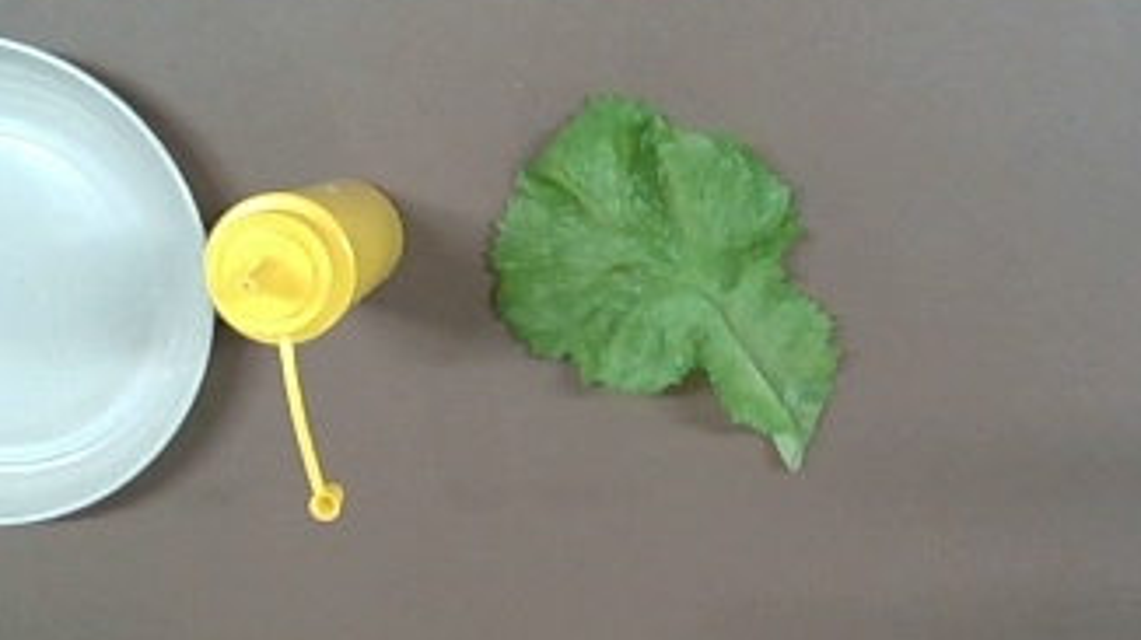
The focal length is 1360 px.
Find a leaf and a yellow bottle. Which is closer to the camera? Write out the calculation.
Leaf: at (642, 239), depth ≈ 55.0 cm
Yellow bottle: at (292, 257), depth ≈ 40.9 cm
Comparison: 40.9 < 55.0
Answer: yellow bottle
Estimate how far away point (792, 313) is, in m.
0.558
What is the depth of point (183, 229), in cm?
54.4
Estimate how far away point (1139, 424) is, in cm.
57.6
